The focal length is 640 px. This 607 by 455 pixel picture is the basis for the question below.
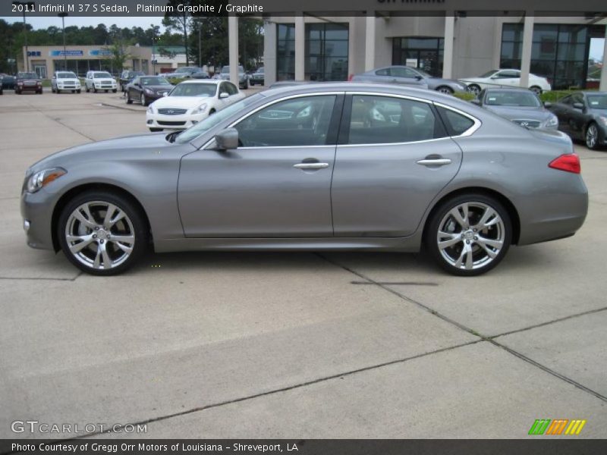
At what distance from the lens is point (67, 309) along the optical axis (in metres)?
4.84

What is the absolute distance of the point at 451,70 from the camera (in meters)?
34.6

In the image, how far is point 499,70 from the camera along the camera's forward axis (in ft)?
112

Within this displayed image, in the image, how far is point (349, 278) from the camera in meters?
5.59

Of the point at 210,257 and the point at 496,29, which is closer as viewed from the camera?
the point at 210,257

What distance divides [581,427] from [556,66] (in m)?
39.8

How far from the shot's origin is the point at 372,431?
3268mm

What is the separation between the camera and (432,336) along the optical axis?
439 cm

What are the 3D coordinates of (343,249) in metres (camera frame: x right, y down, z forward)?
(0.35, 0.19, 5.57)

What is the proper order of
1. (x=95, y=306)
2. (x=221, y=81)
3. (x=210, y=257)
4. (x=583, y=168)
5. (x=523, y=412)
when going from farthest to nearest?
(x=221, y=81) > (x=583, y=168) > (x=210, y=257) > (x=95, y=306) > (x=523, y=412)

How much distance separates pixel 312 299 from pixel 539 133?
2738mm

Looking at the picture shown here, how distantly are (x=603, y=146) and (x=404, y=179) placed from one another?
39.7 ft

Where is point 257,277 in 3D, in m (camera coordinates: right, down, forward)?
(-0.40, 0.44, 5.59)

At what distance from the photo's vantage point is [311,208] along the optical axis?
215 inches

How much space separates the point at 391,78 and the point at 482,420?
82.5 ft

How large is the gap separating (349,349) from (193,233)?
1952 millimetres

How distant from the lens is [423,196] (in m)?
5.46

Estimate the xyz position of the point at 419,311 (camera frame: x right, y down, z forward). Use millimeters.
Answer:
(878, 636, 4848)

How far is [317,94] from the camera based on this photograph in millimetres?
5625

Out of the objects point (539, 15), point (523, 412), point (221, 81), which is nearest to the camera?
point (523, 412)

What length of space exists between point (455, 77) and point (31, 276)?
124ft

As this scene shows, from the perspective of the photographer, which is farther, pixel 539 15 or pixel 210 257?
pixel 539 15

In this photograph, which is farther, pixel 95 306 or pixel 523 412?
pixel 95 306
